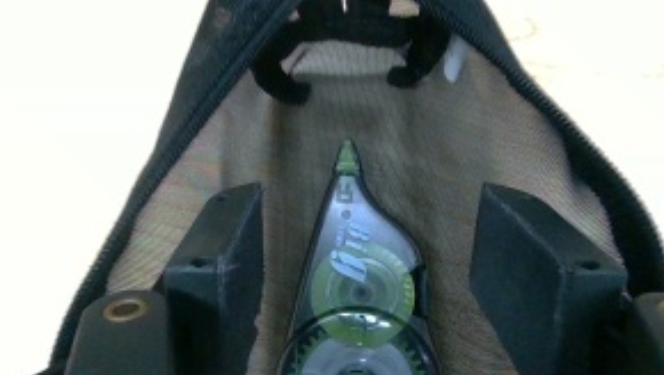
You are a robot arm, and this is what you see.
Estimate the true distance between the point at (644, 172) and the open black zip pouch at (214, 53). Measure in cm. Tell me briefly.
From the point at (644, 172) to the open black zip pouch at (214, 53) it is 14.7cm.
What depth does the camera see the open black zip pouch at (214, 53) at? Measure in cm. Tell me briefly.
Along the camera's viewing axis, the open black zip pouch at (214, 53) is 11.7cm out.
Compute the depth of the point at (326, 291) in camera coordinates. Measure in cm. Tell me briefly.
The point at (326, 291) has a depth from the camera of 14.0cm.
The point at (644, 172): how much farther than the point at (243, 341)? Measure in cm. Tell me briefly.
Relative to the point at (243, 341), the point at (644, 172) is further back by 8.8cm.
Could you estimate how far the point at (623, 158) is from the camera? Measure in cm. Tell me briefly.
The distance from the camera to the point at (623, 158) is 17.3cm.
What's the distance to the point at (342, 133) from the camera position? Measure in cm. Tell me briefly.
Measured from the camera, the point at (342, 133) is 18.0cm away.
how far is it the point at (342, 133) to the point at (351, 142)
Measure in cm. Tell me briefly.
Measured point to point, the point at (342, 133) and the point at (351, 142) are 1.4cm apart.
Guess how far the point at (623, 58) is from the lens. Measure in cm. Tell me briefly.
Seen from the camera, the point at (623, 58) lies at a depth of 18.6cm.
